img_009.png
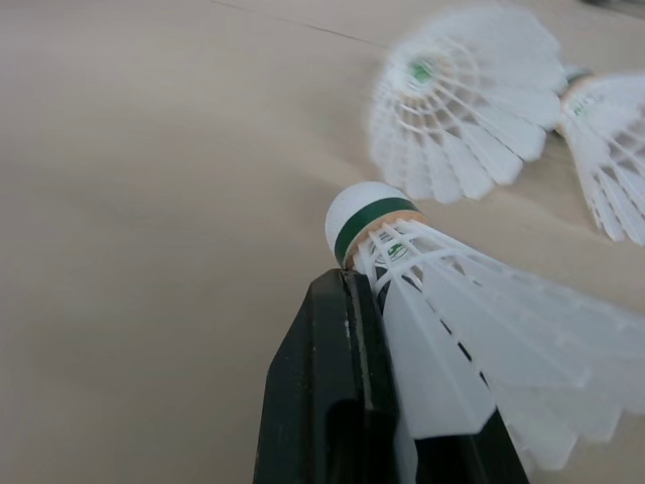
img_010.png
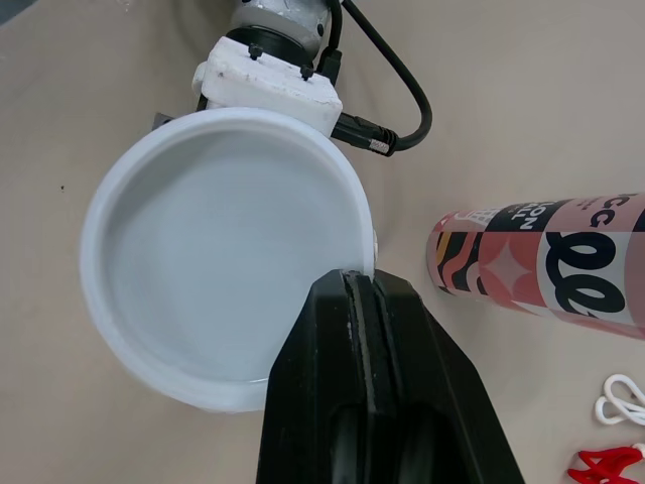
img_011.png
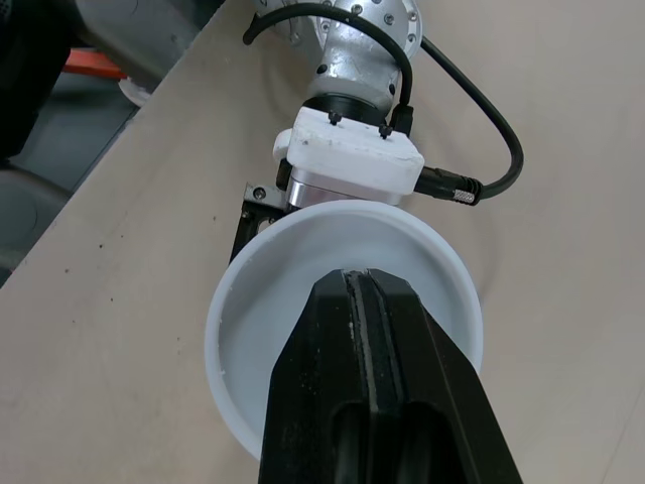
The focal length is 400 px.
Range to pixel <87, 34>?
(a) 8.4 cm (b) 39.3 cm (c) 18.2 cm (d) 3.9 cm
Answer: b
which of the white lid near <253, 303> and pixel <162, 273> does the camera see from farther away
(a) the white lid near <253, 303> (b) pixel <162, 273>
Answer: b
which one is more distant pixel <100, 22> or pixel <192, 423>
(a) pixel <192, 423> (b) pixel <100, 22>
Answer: b
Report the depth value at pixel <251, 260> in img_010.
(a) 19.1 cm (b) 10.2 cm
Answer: b
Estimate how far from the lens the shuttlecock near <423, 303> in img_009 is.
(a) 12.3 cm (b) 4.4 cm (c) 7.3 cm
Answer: c
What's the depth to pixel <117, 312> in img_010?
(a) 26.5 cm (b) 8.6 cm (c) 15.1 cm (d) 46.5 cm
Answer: b
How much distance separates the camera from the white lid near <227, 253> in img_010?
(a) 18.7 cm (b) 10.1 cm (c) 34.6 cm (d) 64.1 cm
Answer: b
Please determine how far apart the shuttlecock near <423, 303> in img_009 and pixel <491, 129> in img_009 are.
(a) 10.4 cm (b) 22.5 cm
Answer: a
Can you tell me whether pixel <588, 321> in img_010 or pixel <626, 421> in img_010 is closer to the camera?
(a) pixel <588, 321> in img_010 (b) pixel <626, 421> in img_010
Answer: a
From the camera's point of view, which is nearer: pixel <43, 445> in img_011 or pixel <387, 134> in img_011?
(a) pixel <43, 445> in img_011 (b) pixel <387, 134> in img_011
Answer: b
